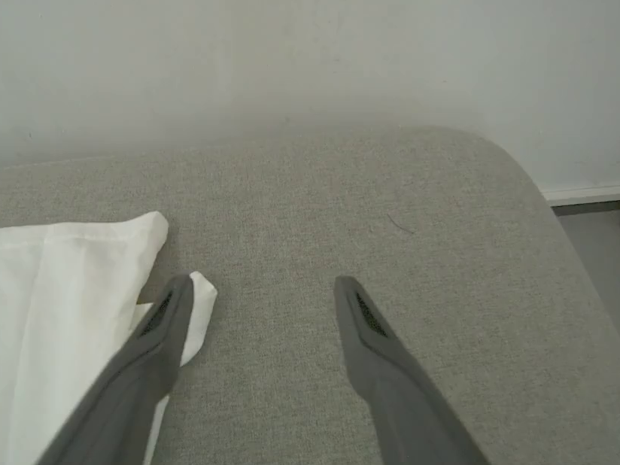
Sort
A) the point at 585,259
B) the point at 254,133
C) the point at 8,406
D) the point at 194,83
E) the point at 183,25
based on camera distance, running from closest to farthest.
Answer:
the point at 8,406, the point at 183,25, the point at 194,83, the point at 254,133, the point at 585,259

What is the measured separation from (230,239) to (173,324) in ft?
0.511

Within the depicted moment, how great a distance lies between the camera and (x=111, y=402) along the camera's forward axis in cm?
6.6

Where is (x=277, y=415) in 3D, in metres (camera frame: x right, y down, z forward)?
(-0.017, 0.096, 0.190)

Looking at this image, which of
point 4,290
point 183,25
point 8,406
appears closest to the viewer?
point 8,406

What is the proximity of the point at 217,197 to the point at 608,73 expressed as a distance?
44.4cm

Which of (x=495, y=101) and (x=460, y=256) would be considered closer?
(x=460, y=256)

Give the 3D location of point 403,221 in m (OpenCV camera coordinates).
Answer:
(0.064, -0.007, 0.266)

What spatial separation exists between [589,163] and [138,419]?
70.2 cm

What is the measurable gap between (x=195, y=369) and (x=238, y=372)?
0.079ft

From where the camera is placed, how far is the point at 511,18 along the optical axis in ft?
1.130

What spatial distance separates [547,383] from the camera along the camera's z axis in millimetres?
224

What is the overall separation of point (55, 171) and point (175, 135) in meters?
0.147

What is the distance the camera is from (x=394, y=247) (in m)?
0.254

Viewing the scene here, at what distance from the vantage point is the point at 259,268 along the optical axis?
23.2 cm

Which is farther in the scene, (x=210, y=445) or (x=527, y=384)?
(x=527, y=384)

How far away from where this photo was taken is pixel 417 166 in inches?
11.80

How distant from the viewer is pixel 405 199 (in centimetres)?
27.8

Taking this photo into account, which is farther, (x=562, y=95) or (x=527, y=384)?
(x=562, y=95)

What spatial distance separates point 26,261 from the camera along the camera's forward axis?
215 mm

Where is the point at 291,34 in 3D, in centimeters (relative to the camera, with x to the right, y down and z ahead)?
(-1.6, -17.0, 31.8)

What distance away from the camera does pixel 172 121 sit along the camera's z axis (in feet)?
1.243

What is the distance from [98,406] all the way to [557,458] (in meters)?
0.236
